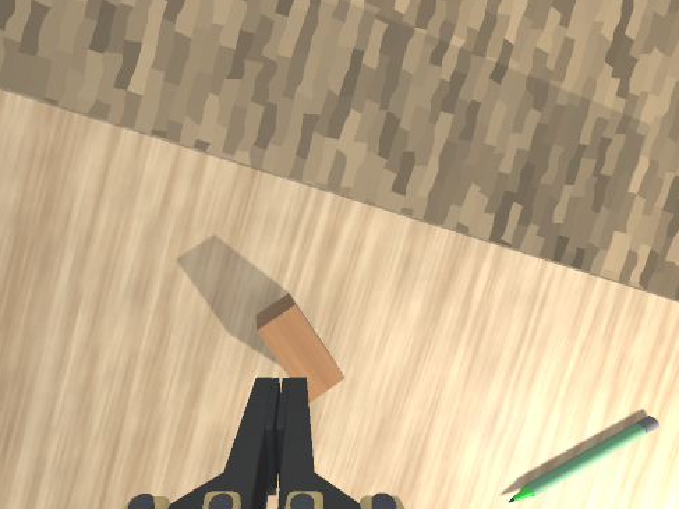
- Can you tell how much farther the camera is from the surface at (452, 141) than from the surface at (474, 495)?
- 0.79 m
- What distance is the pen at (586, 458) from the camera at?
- 0.33 m
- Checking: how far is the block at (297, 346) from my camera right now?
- 0.23 m
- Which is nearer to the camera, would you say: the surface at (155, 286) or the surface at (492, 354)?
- the surface at (155, 286)
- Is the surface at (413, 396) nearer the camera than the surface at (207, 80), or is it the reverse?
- the surface at (413, 396)
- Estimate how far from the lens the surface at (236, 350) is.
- 0.26 m
